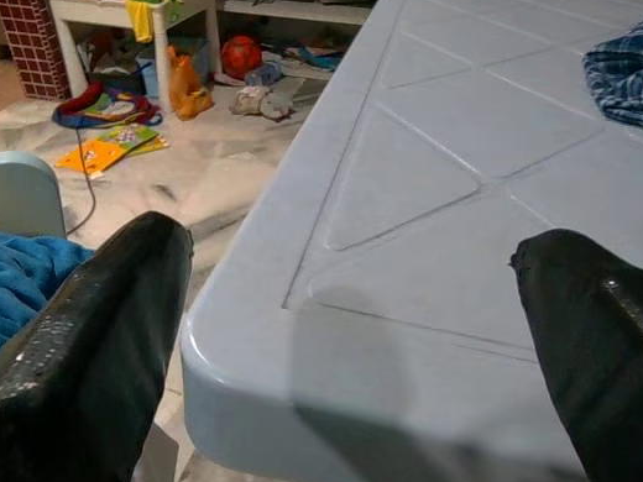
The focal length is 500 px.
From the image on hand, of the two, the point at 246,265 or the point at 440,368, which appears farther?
the point at 246,265

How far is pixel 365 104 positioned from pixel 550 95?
131 millimetres

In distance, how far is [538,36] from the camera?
46.6cm

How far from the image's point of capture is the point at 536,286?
95 millimetres

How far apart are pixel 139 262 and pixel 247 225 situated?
0.122m

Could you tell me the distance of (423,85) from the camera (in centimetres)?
34.0

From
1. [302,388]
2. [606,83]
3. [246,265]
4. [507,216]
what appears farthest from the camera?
[606,83]

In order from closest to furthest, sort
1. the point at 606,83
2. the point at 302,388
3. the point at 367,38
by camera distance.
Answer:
the point at 302,388 < the point at 606,83 < the point at 367,38

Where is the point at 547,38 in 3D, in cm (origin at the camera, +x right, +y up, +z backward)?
(20.7, 18.6, -45.9)

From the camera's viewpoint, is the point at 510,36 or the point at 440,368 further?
the point at 510,36

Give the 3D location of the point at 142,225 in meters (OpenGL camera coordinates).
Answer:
(-0.032, 0.003, -0.091)

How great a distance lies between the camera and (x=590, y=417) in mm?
79

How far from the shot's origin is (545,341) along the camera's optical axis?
9.2 cm

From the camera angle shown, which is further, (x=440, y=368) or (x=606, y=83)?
(x=606, y=83)

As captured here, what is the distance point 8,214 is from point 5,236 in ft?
0.470

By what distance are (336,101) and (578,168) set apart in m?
0.139

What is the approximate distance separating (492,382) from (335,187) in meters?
0.111

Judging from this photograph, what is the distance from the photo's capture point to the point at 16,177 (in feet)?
1.463

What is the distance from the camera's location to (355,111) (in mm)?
295

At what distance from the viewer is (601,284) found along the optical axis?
77mm

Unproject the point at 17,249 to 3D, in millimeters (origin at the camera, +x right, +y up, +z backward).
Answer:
(-198, -5, -324)

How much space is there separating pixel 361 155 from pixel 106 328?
0.201m

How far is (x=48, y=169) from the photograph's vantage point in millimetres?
463
